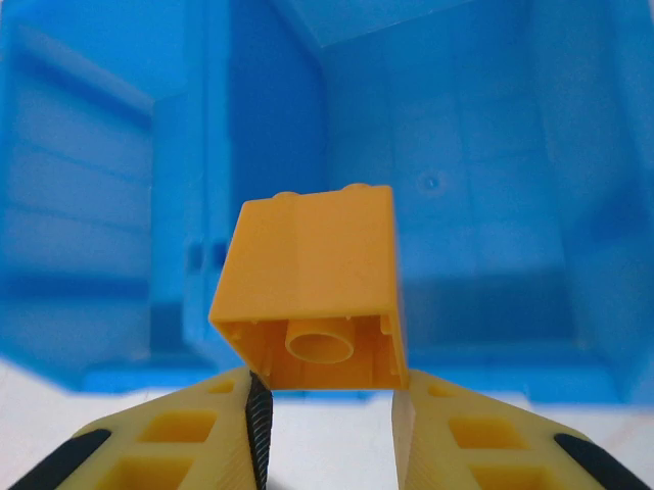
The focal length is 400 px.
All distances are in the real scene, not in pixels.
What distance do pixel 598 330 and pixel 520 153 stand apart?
102mm

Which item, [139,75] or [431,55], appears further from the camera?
[139,75]

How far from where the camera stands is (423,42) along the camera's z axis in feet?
0.813

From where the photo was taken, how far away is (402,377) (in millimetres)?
79

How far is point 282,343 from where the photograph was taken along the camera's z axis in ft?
0.306

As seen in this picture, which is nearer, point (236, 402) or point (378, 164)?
point (236, 402)

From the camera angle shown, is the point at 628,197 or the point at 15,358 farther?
the point at 15,358

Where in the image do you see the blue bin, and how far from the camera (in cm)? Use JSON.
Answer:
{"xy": [93, 153], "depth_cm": 27.4}

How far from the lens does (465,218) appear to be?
0.225 meters

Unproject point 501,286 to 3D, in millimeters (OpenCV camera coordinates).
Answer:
(94, 22, 213)

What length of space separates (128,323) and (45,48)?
0.610 ft

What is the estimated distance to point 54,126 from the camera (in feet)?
0.827

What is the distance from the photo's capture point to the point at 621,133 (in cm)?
12.2

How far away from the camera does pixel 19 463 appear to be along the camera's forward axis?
0.335 meters

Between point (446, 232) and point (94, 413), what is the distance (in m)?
0.299

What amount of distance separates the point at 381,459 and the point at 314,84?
22.8cm

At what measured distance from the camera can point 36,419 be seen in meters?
0.336

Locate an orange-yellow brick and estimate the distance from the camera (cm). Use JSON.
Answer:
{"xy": [312, 265], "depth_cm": 7.6}

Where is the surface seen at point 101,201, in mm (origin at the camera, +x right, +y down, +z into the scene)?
(-155, -30, 276)
